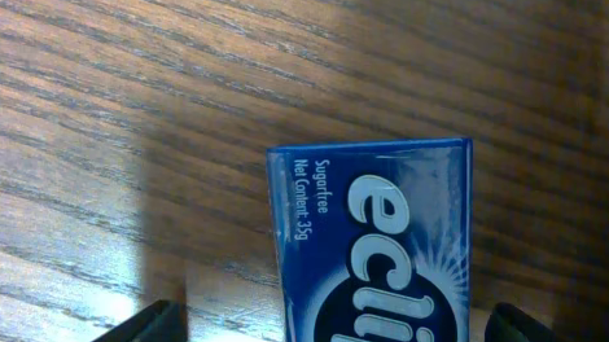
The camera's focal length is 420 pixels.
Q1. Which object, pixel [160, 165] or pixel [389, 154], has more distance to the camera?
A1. pixel [160, 165]

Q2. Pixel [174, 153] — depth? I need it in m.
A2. 0.096 m

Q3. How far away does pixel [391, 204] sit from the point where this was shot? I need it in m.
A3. 0.075 m

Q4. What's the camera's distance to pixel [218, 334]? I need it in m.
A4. 0.100 m

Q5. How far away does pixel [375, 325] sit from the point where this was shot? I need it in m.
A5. 0.076 m

